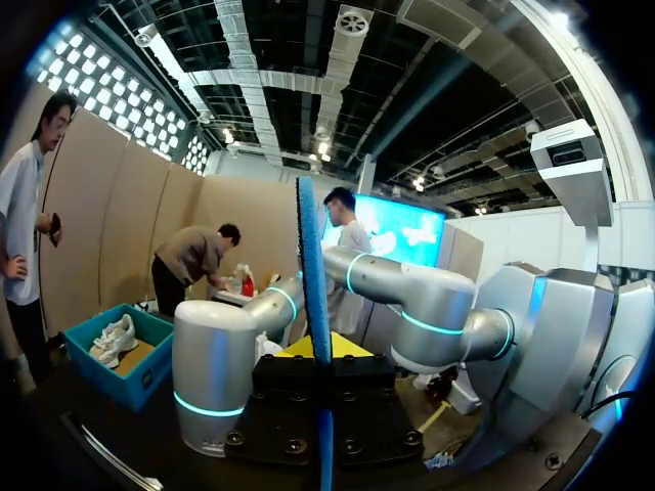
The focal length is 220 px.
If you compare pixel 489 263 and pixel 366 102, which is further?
pixel 366 102

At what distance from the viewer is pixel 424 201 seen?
7365mm

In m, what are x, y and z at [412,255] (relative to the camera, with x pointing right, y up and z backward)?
(0.759, -0.041, -1.779)

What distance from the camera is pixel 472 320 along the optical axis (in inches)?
13.05

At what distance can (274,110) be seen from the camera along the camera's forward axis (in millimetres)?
5237

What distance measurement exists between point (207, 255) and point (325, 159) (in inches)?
274.19

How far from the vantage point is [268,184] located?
7.631 ft

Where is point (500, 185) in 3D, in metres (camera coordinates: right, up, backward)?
(5.720, 2.119, -5.106)

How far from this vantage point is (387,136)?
5.045 m

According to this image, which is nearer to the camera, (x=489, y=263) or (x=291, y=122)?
(x=489, y=263)

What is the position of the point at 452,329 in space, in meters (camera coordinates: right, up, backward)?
(0.206, -0.129, -0.291)

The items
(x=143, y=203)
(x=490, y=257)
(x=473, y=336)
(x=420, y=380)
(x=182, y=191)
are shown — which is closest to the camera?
(x=473, y=336)

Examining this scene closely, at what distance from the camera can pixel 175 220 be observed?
2226 mm

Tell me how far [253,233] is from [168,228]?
44.88 inches

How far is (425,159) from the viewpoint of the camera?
5910 millimetres

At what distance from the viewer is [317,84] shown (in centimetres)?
370.2

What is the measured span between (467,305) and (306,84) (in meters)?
5.152

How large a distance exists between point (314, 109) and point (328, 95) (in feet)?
3.967

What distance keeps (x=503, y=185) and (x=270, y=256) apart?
726.3 centimetres

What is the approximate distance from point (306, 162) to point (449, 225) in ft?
21.720

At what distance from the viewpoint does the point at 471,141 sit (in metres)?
4.404

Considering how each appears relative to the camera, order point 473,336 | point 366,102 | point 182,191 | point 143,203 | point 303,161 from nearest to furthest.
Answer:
point 473,336
point 143,203
point 182,191
point 366,102
point 303,161

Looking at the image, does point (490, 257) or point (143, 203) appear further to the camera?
point (490, 257)
